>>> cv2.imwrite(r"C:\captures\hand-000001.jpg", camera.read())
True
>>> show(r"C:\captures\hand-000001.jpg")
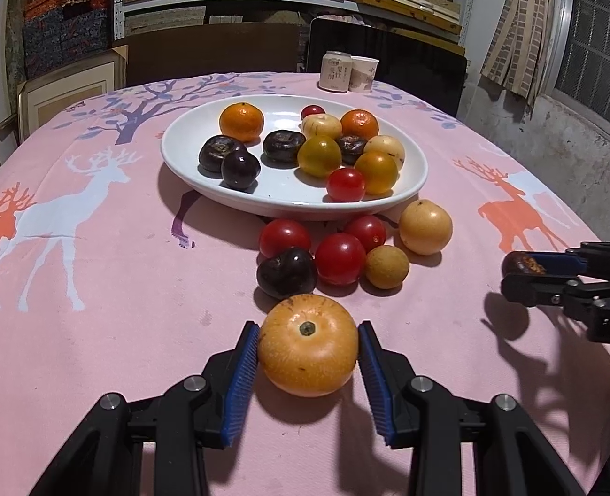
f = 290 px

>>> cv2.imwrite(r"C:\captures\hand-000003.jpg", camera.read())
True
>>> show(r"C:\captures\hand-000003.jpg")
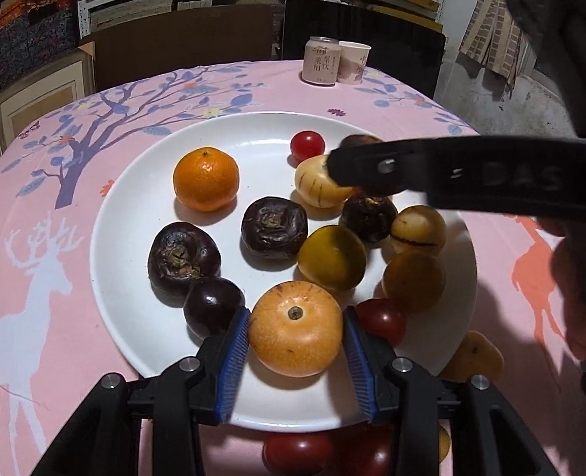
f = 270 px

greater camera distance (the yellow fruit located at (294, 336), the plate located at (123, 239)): the plate
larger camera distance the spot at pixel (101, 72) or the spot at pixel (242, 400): the spot at pixel (101, 72)
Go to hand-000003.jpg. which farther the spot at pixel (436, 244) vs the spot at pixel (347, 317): the spot at pixel (436, 244)
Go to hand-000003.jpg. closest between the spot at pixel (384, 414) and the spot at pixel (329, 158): the spot at pixel (384, 414)
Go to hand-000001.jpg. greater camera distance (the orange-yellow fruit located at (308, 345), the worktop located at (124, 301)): the worktop
